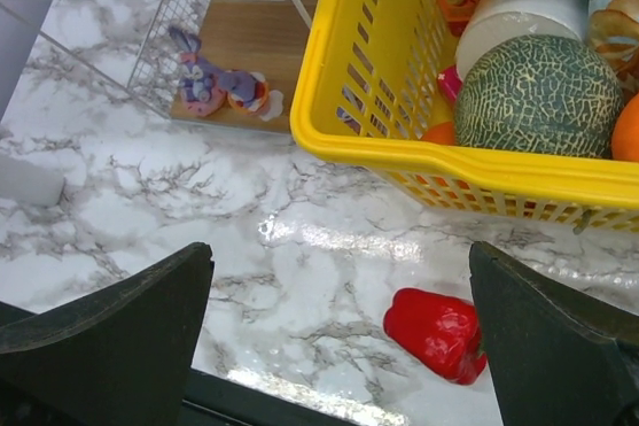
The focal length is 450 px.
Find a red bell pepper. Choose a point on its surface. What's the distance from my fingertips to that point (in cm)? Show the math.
Where the fingertips would meet: at (337, 252), depth: about 14.9 cm
Red bell pepper: at (437, 332), depth: about 36.3 cm
Forward = object depth - fingertip depth = 36.3 - 14.9 = 21.4 cm
Right of the fingertips: about 7.2 cm
Down from the fingertips: about 9.3 cm
Total distance = sqrt(forward^2 + right^2 + down^2) = sqrt(21.4^2 + 7.2^2 + 9.3^2) = 24.4 cm
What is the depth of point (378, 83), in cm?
33.4
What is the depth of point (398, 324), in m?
0.39
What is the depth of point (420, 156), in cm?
22.5
